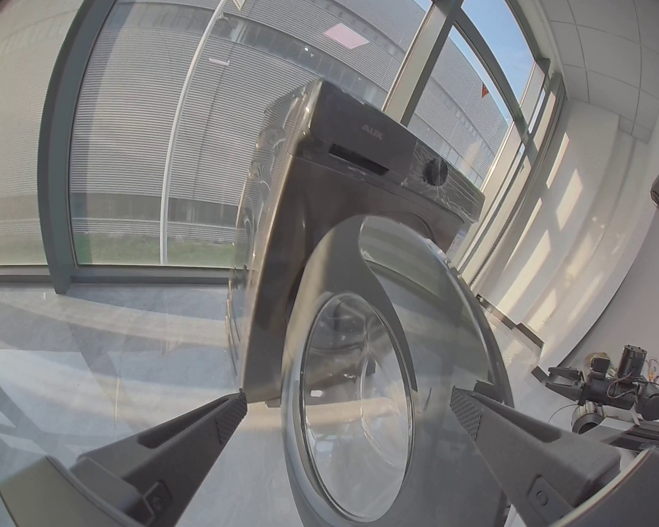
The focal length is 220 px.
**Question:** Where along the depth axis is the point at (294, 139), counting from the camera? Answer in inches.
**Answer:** 11.6

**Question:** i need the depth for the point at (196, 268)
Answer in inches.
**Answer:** 41.3

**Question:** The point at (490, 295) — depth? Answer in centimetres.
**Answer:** 226.2

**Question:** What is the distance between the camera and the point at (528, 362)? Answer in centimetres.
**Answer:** 146.1

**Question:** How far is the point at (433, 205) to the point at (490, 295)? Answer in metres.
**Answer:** 2.547

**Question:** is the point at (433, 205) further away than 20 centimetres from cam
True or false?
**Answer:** True.

